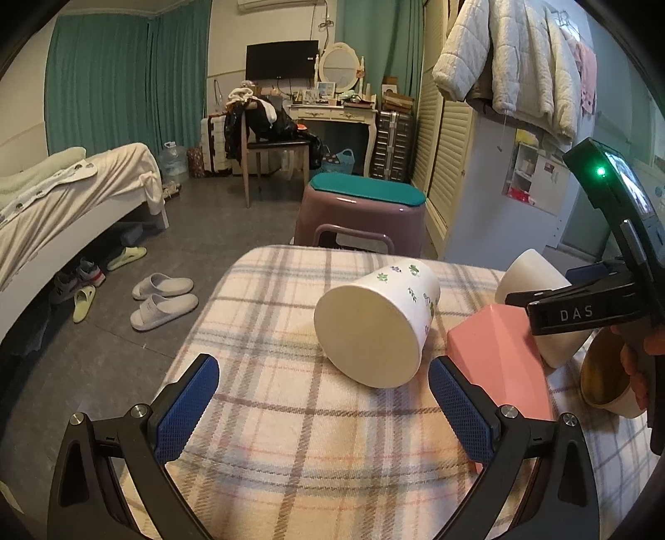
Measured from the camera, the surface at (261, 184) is 80.9 inches away.
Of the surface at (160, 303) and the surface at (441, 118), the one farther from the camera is the surface at (441, 118).
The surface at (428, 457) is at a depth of 4.7 inches.
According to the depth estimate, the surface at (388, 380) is 5.7 inches from the camera.
